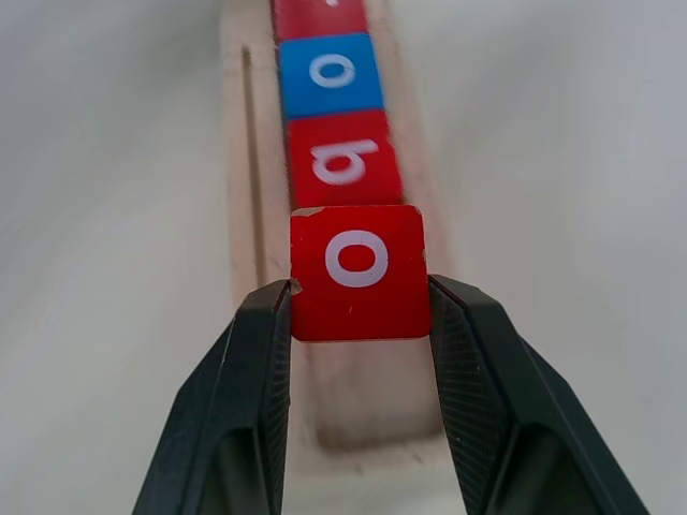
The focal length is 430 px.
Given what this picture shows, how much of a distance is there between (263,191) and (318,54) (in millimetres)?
48

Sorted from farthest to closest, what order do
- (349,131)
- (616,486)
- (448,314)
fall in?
(349,131), (448,314), (616,486)

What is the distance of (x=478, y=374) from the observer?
0.066m

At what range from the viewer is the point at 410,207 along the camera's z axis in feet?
0.334

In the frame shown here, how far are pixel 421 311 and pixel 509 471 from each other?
0.038m

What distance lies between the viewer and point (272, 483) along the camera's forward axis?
6.5cm

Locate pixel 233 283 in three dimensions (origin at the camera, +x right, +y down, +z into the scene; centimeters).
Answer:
(-3.0, 0.8, 12.2)

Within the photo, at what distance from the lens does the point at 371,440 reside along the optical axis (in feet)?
0.333

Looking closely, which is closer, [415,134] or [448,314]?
[448,314]

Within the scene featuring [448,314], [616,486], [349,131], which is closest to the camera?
[616,486]

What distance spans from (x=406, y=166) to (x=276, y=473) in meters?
0.096

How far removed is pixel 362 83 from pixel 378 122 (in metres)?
0.015

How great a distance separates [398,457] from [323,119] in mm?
94

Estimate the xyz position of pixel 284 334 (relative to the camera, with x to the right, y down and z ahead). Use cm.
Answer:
(-1.0, 1.5, 8.3)

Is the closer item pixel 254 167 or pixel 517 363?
pixel 517 363

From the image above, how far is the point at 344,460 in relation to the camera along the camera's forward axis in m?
0.100

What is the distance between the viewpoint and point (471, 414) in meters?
0.069

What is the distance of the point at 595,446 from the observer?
0.188 feet

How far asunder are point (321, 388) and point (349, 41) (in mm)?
107

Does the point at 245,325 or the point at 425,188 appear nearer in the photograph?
the point at 245,325

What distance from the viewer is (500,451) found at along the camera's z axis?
60mm

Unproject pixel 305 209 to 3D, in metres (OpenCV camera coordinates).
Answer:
(-0.008, -0.012, 0.104)

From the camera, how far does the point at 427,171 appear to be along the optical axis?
0.444 feet
